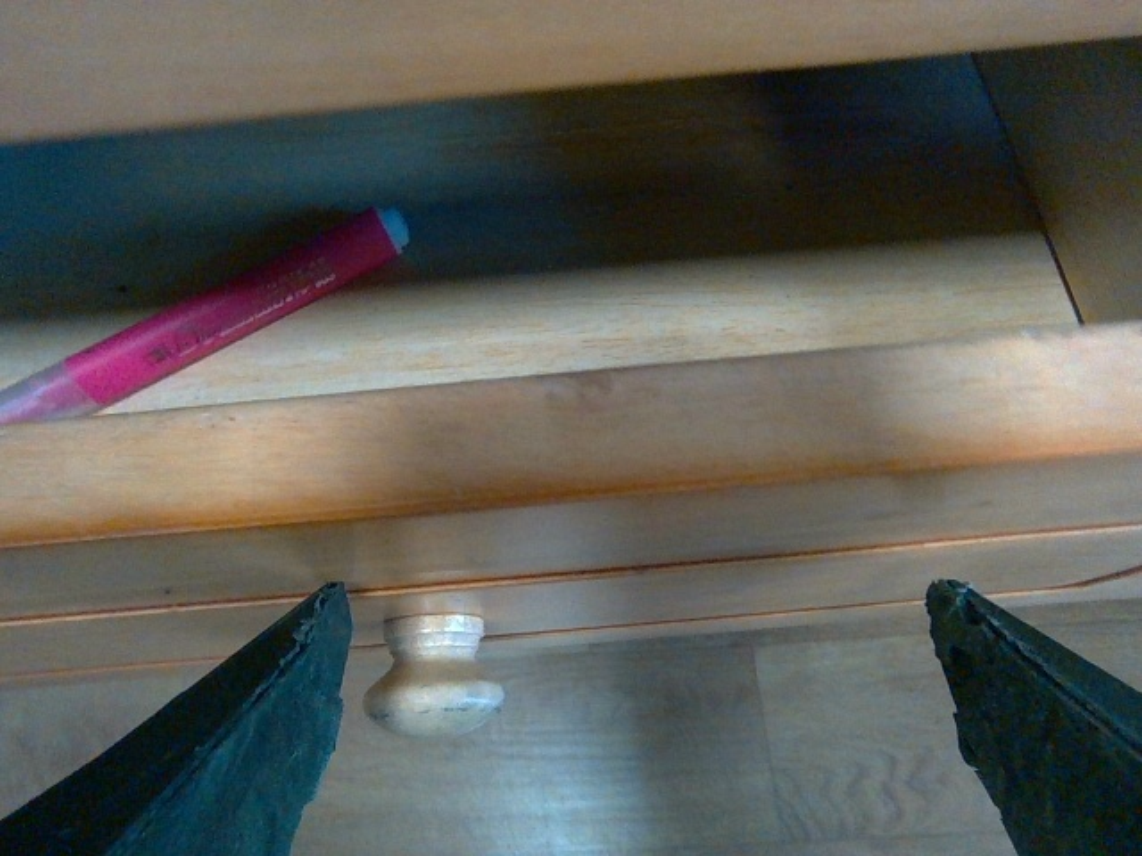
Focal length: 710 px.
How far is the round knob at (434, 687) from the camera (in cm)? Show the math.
Actual size ≈ 1.9 cm
Edges: (434, 614), (434, 735)
Size in pixels = 735 - 614 = 121 px
Depth = focal length × actual size / size in pixels = 710 × 1.9 / 121 = 11.1 cm
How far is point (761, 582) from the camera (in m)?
0.12
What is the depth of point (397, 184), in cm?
21.0
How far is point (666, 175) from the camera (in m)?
0.21
